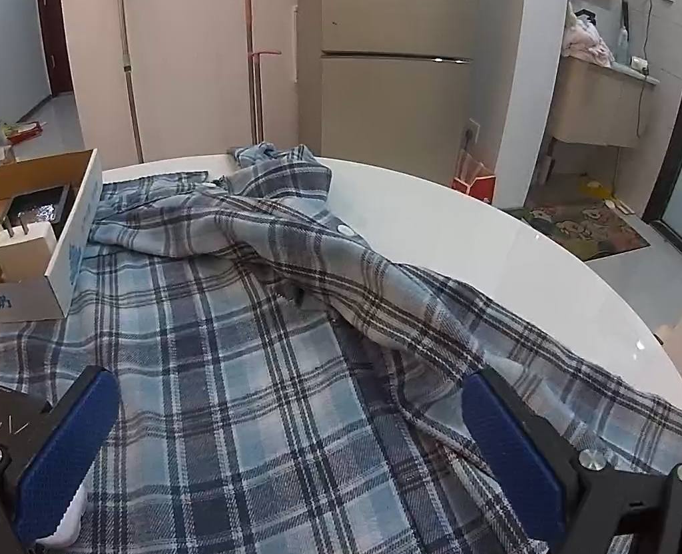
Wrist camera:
**Report the depth value at pixel (303, 44).
A. 1.31m
B. 4.16m
C. 2.33m
D. 7.41m**
A. 1.31m

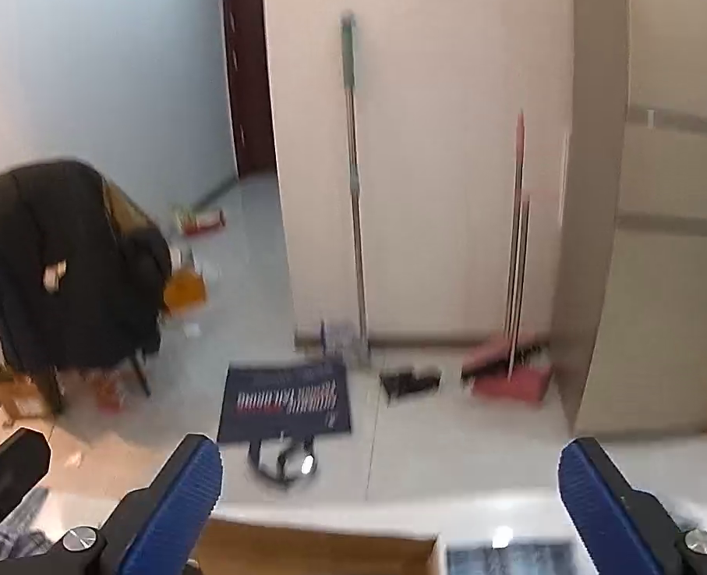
**Report the depth value at pixel (608, 296).
A. 1.07m
B. 0.50m**
A. 1.07m

